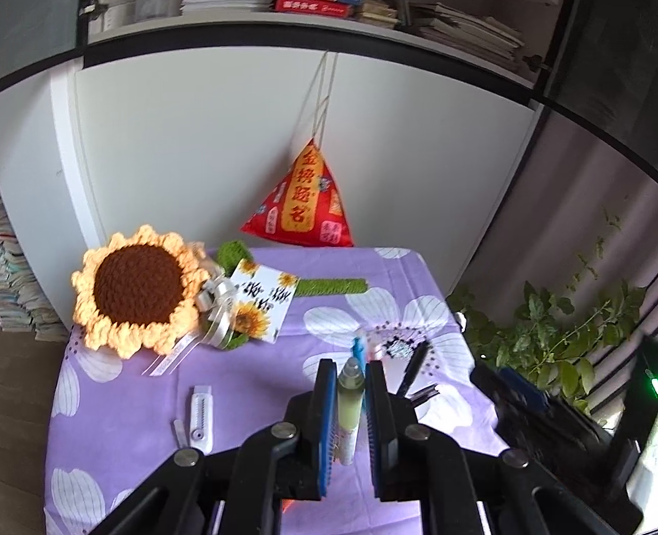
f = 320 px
How far away from the viewer does the spot at (x=230, y=264) sit?
Answer: Looks like 17.4 in.
Compute the depth of the spot at (x=457, y=177) in camera coordinates.
Answer: Depth: 28.7 in.
I'm trying to figure out if the spot at (x=531, y=216) or the spot at (x=567, y=82) is closer to the camera. Which?
Answer: That's the spot at (x=567, y=82).
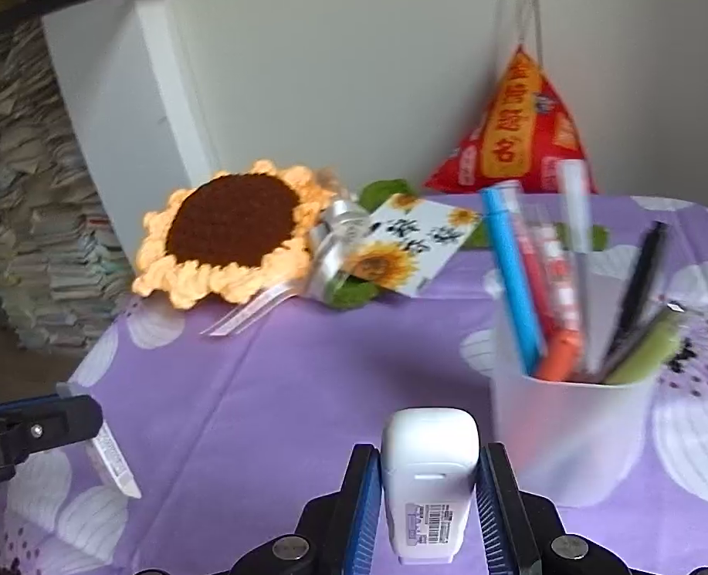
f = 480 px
How far away from the viewer does the spot at (x=57, y=90) sit?
Answer: Looks like 30.0 in.
Compute the depth of the spot at (x=160, y=515) in camera coordinates.
Answer: Depth: 9.6 in.
I'm trying to figure out if the spot at (x=581, y=419) or the spot at (x=546, y=486) is closer to the camera. Which?
Answer: That's the spot at (x=581, y=419).
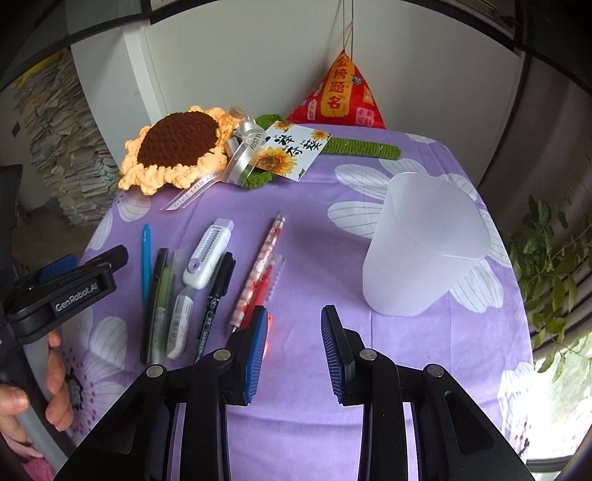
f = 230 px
How far away from the viewer does the spot at (x=344, y=184) sit?
Answer: Looks like 10.4 in.
Compute the depth of the spot at (x=310, y=390) in camera coordinates.
Answer: Depth: 5.7 in.
I'm trying to figure out if the spot at (x=450, y=192) or the spot at (x=192, y=224) is closer to the camera. Which?
Answer: That's the spot at (x=450, y=192).
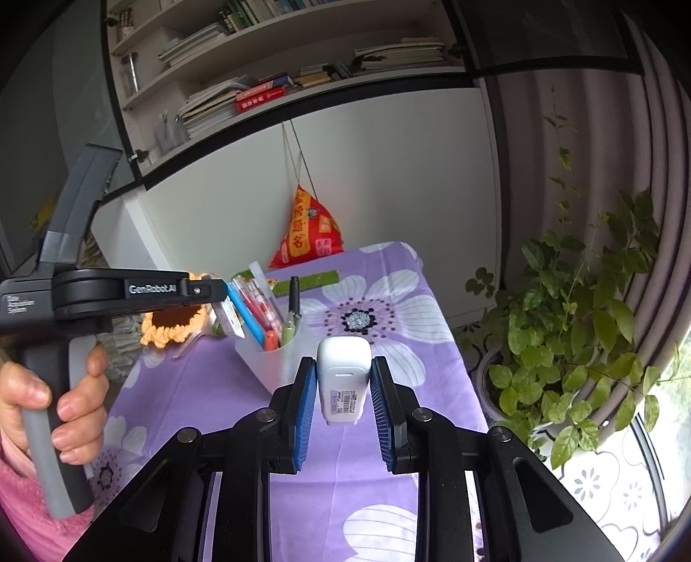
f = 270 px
How far away from the viewer does the spot at (x=158, y=160) sit?
Answer: Looks like 22.7 in.
Compute the depth of the spot at (x=430, y=380) in camera coordinates.
Answer: Depth: 10.1 in.
I'm trying to figure out if the spot at (x=220, y=403) or the spot at (x=264, y=145) is closer to the camera. Which?
Answer: That's the spot at (x=220, y=403).
